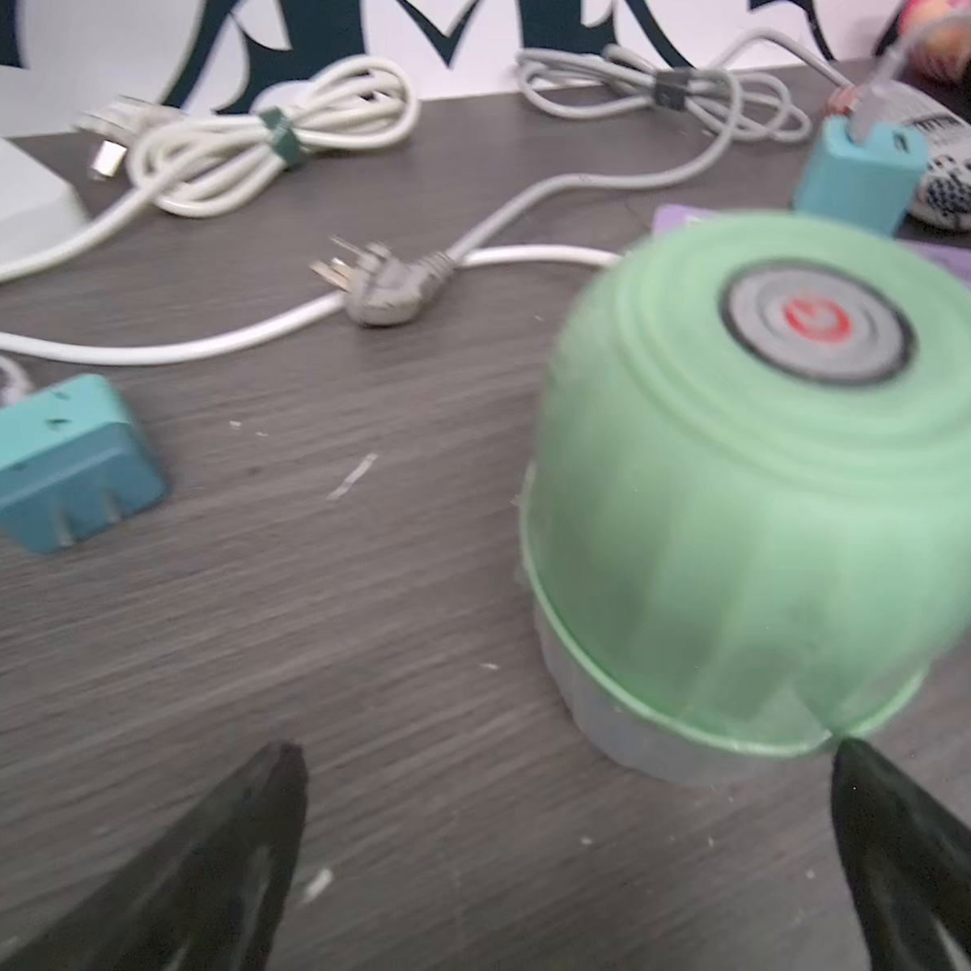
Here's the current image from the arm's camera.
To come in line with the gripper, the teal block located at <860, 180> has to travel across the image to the left.
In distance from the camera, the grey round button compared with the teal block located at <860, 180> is closer.
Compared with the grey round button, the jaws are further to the left in the image.
